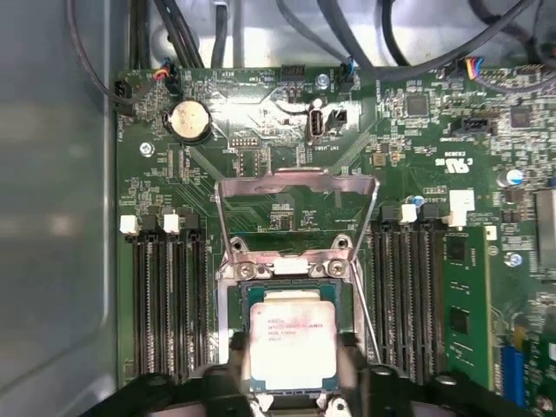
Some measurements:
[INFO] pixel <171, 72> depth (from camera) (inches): 6.7
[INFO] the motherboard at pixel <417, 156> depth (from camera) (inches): 7.3
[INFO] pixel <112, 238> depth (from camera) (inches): 6.9
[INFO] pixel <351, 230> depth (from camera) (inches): 7.2
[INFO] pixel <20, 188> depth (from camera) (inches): 4.5
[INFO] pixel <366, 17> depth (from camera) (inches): 8.0
